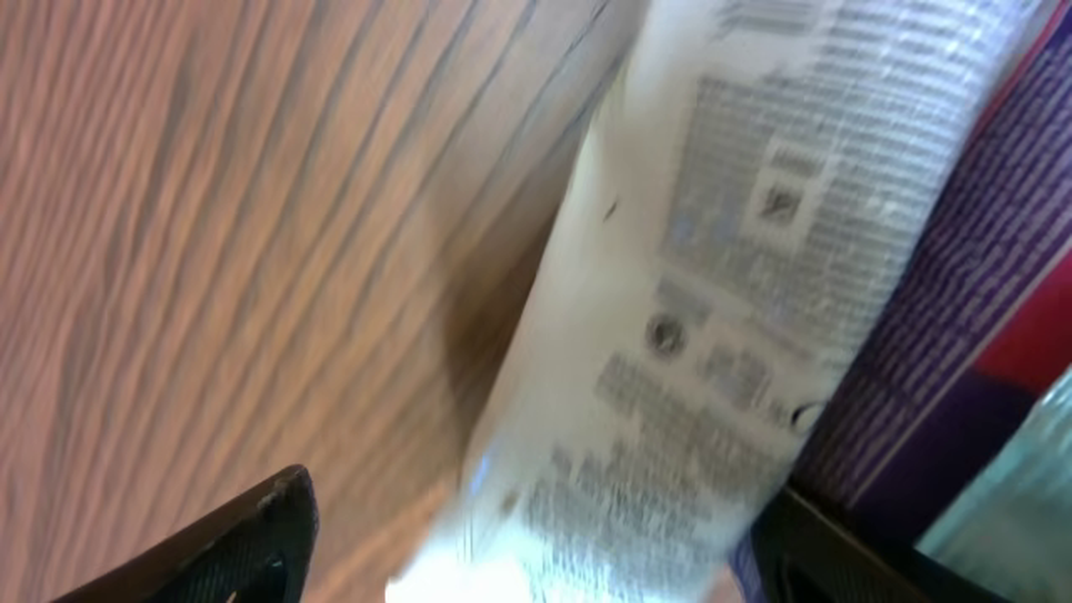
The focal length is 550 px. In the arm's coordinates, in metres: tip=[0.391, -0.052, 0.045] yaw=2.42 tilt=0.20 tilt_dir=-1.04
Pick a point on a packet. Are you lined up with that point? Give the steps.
Packet: pixel (783, 119)
Where the gripper would land: (543, 453)
Offset right in the image ≈ 0.035 m
Offset up in the image ≈ 0.063 m
Image right, in the arm's axes = (cos(yaw), sin(yaw)) = (cos(2.42), sin(2.42)) = (-0.751, 0.661)
Image up, in the arm's axes = (-sin(yaw), cos(yaw)) = (-0.661, -0.751)
Move = offset right × image right + offset up × image up = 0.035 × (-0.751, 0.661) + 0.063 × (-0.661, -0.751) = (-0.068, -0.024) m
Goal = tip + move = (0.391, -0.052) + (-0.068, -0.024) = (0.323, -0.076) m
Length of the move = √((-0.068)² + (-0.024)²) = 0.072 m
Lined up (within 0.02 m)? 0.072 ≥ 0.02, so no
